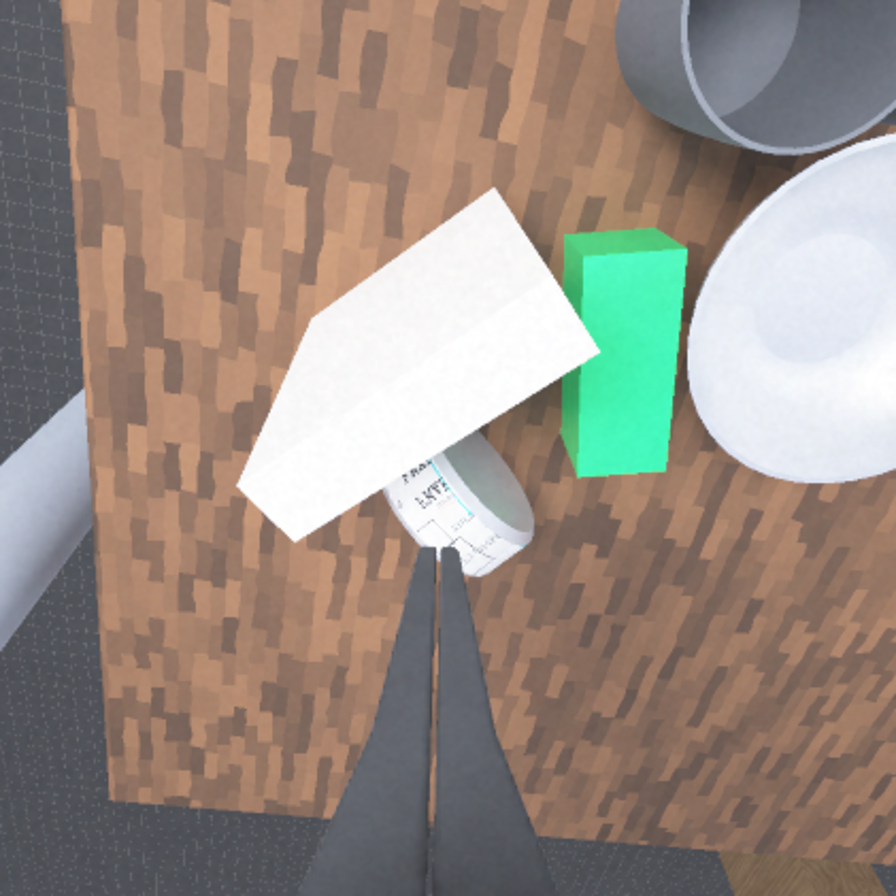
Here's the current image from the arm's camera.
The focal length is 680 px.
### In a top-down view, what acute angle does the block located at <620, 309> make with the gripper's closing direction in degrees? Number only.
85

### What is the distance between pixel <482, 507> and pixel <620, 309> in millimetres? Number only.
105

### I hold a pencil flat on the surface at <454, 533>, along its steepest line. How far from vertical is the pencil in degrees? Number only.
84

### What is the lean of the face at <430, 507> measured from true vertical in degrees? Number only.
63

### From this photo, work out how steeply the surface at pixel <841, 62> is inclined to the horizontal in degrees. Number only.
88

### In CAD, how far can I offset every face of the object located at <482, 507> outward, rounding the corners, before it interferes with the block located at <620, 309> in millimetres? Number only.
30

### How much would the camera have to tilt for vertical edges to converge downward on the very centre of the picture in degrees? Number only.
29

